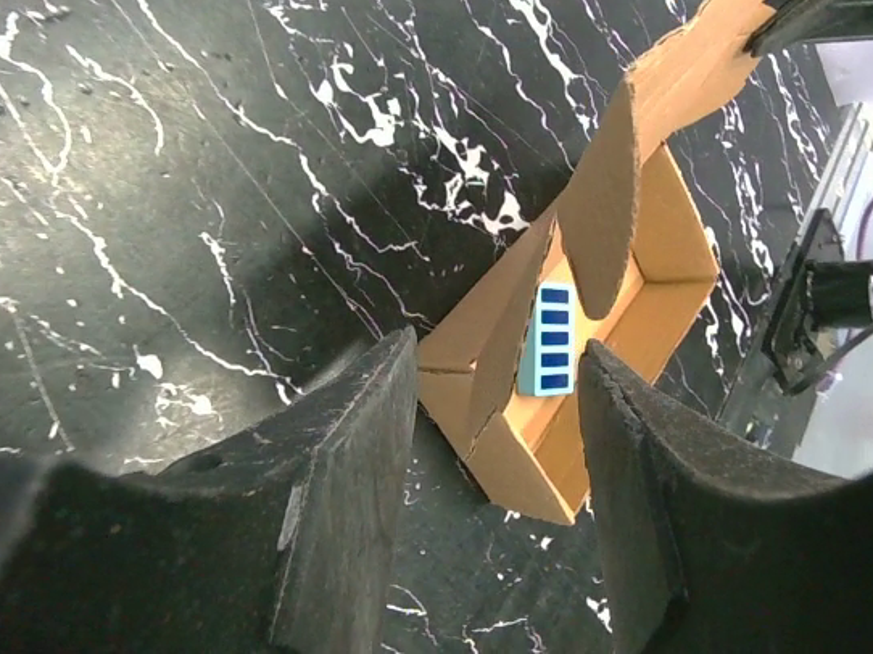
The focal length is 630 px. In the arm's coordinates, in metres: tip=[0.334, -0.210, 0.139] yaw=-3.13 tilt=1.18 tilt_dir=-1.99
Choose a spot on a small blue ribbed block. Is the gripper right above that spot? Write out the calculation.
Small blue ribbed block: pixel (548, 363)
Spot straight below the gripper: (264, 350)
Gap right in the image ≈ 0.139 m
Gap up in the image ≈ -0.006 m
Image right, in the arm's axes = (cos(yaw), sin(yaw)) = (cos(-3.13), sin(-3.13)) = (-1.000, -0.012)
Image up, in the arm's axes = (-sin(yaw), cos(yaw)) = (0.012, -1.000)
Move = gap right × image right + gap up × image up = 0.139 × (-1.000, -0.012) + (-0.006) × (0.012, -1.000) = (-0.139, 0.004) m
New position = tip + move = (0.334, -0.210) + (-0.139, 0.004) = (0.195, -0.206) m
Length of the move = √((-0.139)² + 0.004²) = 0.139 m
Lined up (within 0.02 m)? 0.139 ≥ 0.02, so no
